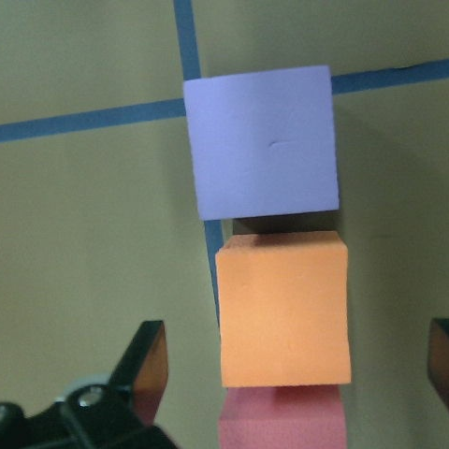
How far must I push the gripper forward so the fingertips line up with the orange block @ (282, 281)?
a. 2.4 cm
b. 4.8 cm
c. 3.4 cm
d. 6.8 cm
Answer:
c
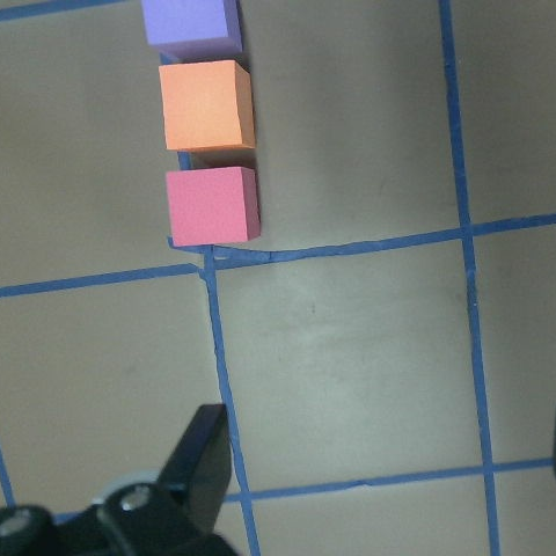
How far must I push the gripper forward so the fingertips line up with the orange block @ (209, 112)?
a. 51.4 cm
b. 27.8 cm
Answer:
b
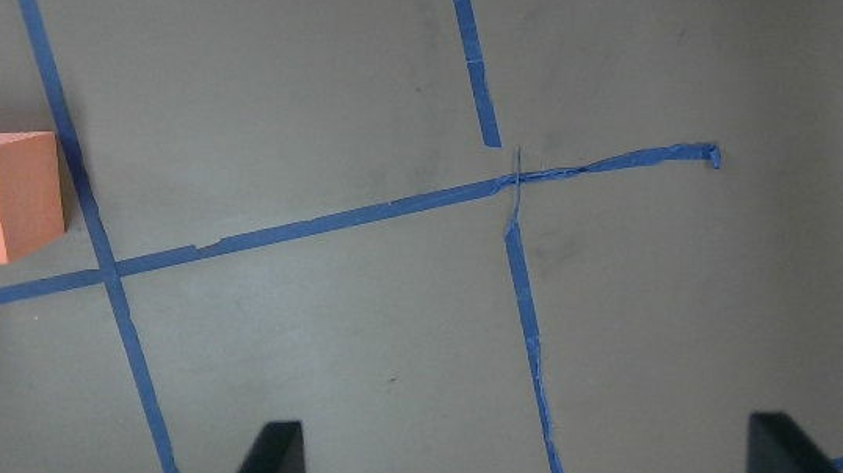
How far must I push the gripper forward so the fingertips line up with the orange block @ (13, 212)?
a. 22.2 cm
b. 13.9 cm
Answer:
a
